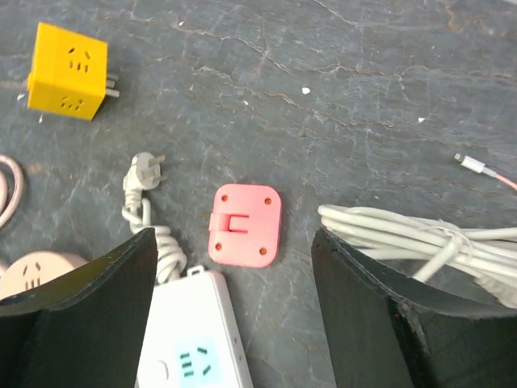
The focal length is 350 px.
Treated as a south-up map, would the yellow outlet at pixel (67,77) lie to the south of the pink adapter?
yes
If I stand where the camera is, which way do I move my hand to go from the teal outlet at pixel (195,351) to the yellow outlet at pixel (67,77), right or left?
left
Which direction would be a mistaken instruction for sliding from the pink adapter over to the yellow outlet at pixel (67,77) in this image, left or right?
right
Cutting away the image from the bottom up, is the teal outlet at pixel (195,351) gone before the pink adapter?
yes
